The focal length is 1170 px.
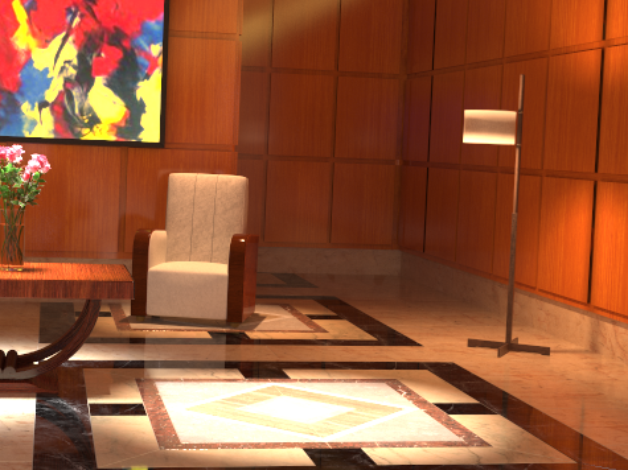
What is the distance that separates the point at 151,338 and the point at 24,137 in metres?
1.99

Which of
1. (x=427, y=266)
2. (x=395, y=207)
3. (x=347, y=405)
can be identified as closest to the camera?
(x=347, y=405)

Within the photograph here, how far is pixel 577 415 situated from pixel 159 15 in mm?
4300

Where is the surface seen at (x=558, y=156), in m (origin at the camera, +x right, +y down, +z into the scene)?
(1.59, -0.51, 7.68)

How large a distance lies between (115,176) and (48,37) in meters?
1.07

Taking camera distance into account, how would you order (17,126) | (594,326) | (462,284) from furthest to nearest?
(462,284) > (17,126) > (594,326)

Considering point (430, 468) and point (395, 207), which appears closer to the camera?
point (430, 468)

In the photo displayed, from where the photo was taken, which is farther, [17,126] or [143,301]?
[17,126]

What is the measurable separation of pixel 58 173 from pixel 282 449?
4.19m

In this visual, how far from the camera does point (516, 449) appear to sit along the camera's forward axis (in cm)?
475

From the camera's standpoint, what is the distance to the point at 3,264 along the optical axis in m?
5.50

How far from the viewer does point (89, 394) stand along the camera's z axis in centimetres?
537

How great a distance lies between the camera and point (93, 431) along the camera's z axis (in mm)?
4700

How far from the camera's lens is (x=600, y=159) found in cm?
710

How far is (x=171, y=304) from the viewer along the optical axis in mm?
7497

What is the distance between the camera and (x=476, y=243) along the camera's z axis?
9078 millimetres

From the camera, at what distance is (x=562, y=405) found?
562cm

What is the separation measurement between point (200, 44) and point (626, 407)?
4.15 meters

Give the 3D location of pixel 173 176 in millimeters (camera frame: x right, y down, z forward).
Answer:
(-957, -401, 7949)

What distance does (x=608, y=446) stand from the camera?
4.87 m

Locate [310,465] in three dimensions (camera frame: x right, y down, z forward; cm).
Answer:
(-2, 85, 436)

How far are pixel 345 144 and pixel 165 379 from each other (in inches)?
214
